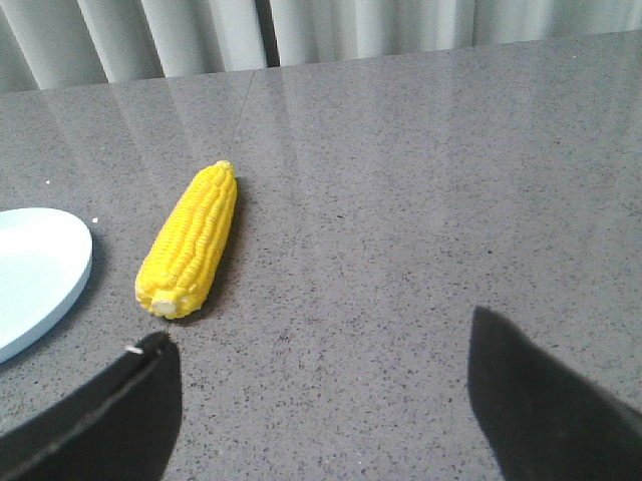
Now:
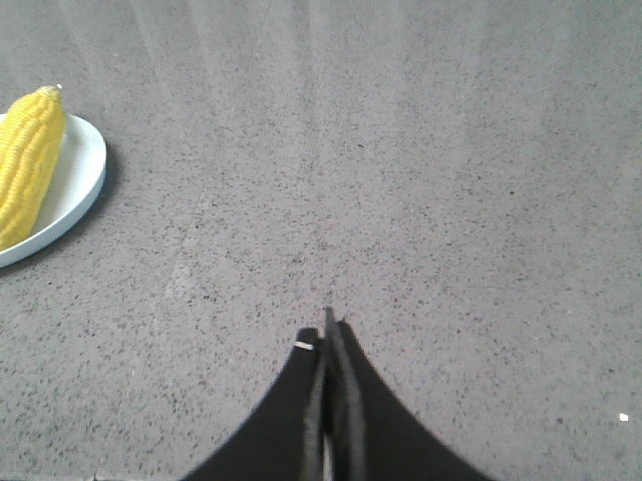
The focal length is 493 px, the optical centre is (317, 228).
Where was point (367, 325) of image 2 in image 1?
[358, 401]
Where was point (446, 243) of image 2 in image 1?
[431, 307]
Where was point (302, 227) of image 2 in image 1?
[287, 303]
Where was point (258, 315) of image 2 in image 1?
[246, 399]
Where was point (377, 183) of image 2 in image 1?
[359, 253]
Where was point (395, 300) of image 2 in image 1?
[384, 371]
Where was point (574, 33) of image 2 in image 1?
[534, 95]
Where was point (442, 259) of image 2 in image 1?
[428, 324]
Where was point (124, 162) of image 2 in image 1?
[111, 252]
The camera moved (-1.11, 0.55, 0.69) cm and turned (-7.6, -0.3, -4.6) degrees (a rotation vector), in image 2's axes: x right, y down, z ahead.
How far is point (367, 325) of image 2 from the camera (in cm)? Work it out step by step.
Match in image 1: (358, 401)
Lens distortion: small
Without the rotation = (358, 401) rotated by (7.6, 0.3, 4.6) degrees = (348, 333)
Parallax in x = 348 - 367 = -19 px
Pixels from centre = 348 - 317 = 31 px
Depth = (focal length * move right - pixels from centre * move ahead) / parallax = (493 * (-1.11) - 31 * 0.69) / (-19) = (-547.23 - 21.39) / (-19) = -568.62 / (-19) = 29.9 cm
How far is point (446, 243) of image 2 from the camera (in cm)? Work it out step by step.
Match in image 1: (431, 307)
Lens distortion: small
Without the rotation = (431, 307) rotated by (7.6, 0.3, 4.6) degrees = (428, 250)
Parallax in x = 428 - 446 = -18 px
Pixels from centre = 428 - 317 = 111 px
Depth = (focal length * move right - pixels from centre * move ahead) / parallax = (493 * (-1.11) - 111 * 0.69) / (-18) = (-547.23 - 76.59) / (-18) = -623.82 / (-18) = 34.7 cm
